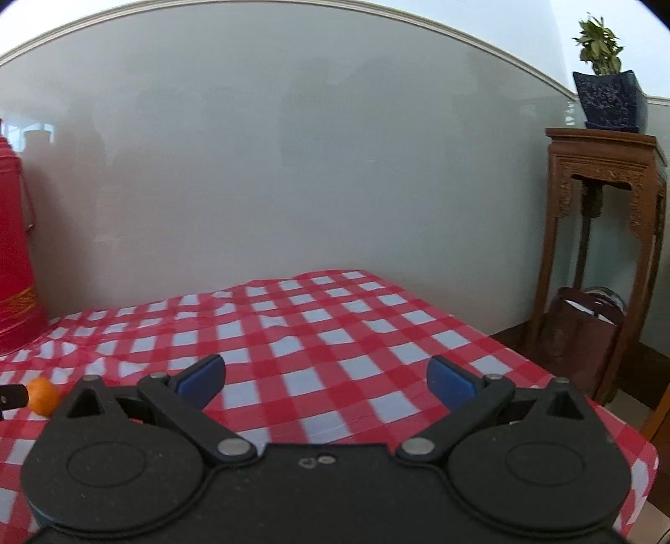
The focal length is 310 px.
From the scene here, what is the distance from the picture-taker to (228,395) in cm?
24.8

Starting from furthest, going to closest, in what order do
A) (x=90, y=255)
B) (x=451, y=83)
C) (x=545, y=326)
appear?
(x=545, y=326) > (x=451, y=83) > (x=90, y=255)

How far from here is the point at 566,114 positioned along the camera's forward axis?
0.71 metres

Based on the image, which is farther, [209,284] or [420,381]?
[209,284]

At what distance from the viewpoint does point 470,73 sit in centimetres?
55.4

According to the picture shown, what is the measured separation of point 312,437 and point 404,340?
0.16 meters

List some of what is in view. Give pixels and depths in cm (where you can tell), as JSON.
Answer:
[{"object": "potted plant", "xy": [607, 84]}, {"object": "wooden stand", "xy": [606, 148]}, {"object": "cloth", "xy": [318, 327], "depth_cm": 36.5}]

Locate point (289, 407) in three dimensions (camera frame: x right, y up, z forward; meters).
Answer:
(-0.030, -0.098, 0.234)

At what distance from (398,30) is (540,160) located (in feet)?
1.81

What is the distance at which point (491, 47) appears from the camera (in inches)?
21.21

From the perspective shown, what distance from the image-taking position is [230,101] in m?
0.43

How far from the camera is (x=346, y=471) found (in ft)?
0.17

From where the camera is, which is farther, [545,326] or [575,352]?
[545,326]

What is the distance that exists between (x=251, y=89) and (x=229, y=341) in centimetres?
40.0

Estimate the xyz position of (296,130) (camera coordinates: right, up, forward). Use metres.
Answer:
(-0.052, 0.259, 0.483)

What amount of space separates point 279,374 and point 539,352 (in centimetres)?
75.4

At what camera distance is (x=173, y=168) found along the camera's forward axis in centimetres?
43.3

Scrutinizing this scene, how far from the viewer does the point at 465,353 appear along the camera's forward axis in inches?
11.21
